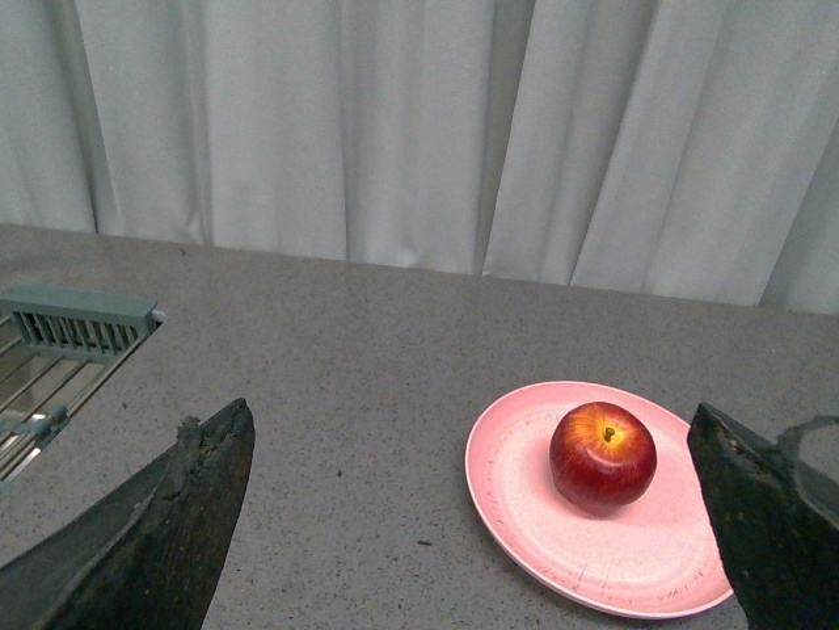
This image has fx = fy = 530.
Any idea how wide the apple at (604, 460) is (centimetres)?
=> 7.8 centimetres
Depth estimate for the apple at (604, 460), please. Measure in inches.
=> 15.1 inches
